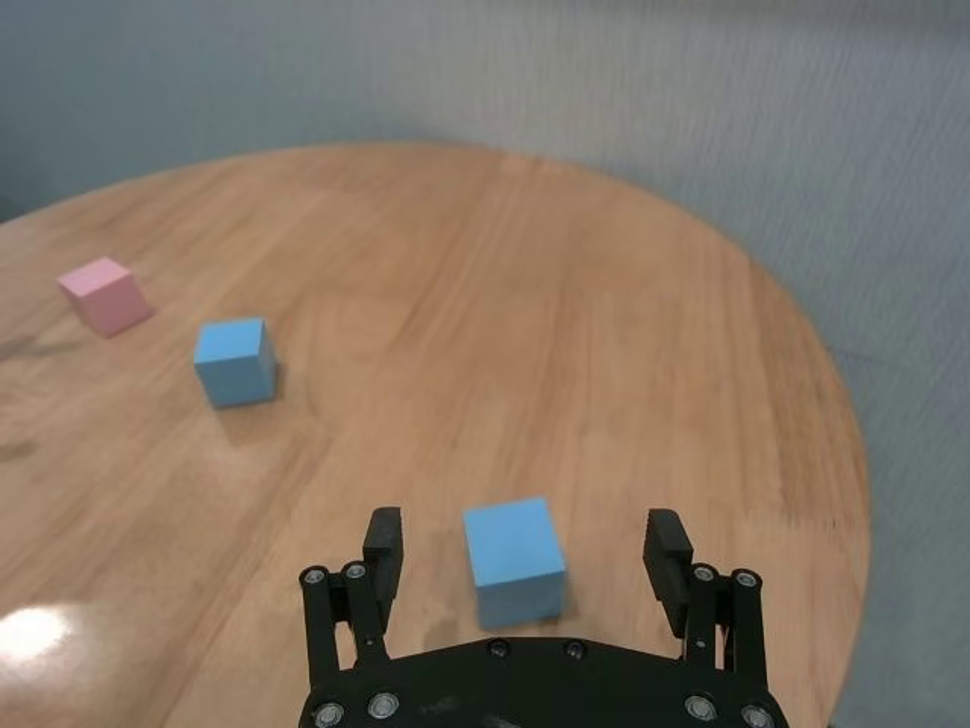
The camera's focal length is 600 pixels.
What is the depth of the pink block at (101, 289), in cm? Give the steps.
Actual size: about 4.2 cm
Edge pixels: (86, 264), (124, 328)
Apparent size = sqrt((124 - 86)^2 + (328 - 264)^2) = 74 px
Distance = focal length * actual size / apparent size = 600 * 4.2 / 74 = 34.1 cm
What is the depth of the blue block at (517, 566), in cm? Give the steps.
Actual size: about 4.1 cm
Edge pixels: (508, 504), (526, 621)
Apparent size = sqrt((526 - 508)^2 + (621 - 504)^2) = 118 px
Distance = focal length * actual size / apparent size = 600 * 4.1 / 118 = 20.8 cm
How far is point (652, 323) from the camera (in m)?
0.338
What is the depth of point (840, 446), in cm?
26.6
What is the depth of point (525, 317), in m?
0.347
